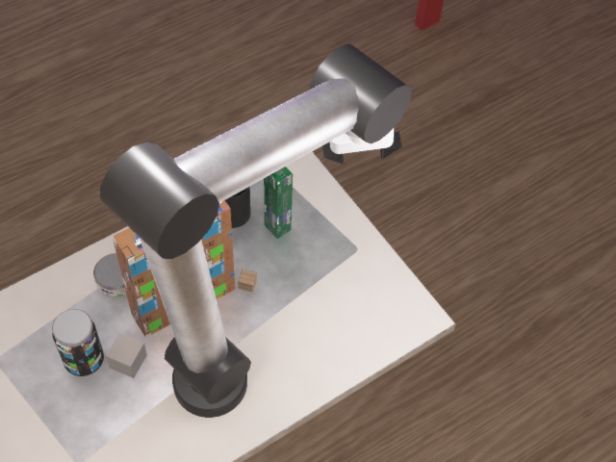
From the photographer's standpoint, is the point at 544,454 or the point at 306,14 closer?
the point at 544,454

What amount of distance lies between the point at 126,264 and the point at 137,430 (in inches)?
12.94

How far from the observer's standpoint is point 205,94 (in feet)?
10.905

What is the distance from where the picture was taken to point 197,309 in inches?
59.60

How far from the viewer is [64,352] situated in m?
1.788

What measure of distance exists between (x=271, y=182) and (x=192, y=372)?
0.402 meters

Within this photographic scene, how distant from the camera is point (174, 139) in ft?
10.558

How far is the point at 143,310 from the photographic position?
6.016 ft

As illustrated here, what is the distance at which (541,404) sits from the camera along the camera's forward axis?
2.756m

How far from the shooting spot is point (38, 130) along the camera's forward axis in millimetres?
3219

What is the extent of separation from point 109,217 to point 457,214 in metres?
1.080

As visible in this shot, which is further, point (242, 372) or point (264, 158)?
point (242, 372)

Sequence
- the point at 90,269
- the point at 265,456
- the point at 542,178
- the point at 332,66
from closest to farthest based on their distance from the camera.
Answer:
the point at 332,66, the point at 90,269, the point at 265,456, the point at 542,178

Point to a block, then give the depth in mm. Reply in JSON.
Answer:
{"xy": [247, 280], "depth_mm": 1961}

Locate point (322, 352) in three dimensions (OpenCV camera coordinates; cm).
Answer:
(2.9, 23.5, 191.5)

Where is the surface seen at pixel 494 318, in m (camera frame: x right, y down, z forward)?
(0.545, 0.255, 2.899)

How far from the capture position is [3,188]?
3.092m

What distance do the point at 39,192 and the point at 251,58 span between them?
86.6 cm
